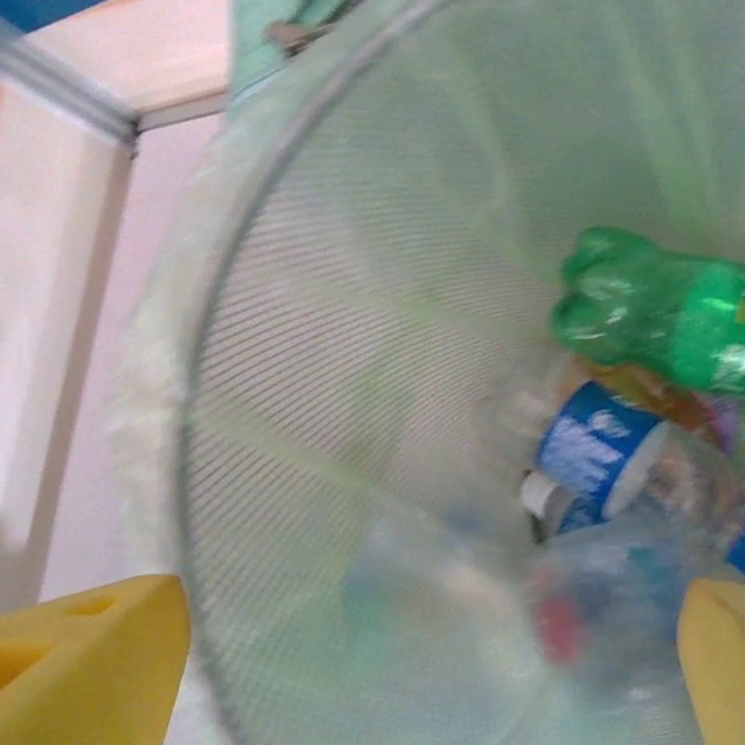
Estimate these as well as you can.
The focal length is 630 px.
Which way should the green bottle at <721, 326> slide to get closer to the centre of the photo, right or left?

left

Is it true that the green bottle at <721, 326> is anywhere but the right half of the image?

no

